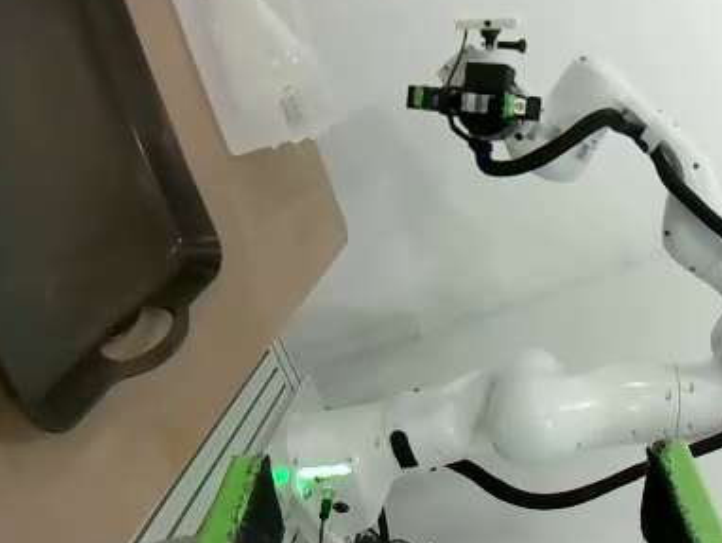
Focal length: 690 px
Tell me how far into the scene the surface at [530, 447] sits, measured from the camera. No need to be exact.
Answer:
834 millimeters.
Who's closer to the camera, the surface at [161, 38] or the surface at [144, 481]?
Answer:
The surface at [144, 481].
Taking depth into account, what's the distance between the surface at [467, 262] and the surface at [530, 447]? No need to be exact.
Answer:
994 millimeters.
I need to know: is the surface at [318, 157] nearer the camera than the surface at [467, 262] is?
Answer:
Yes.
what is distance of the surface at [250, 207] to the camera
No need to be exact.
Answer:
732 millimeters.
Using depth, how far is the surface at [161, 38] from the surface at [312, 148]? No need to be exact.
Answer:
363 millimeters.
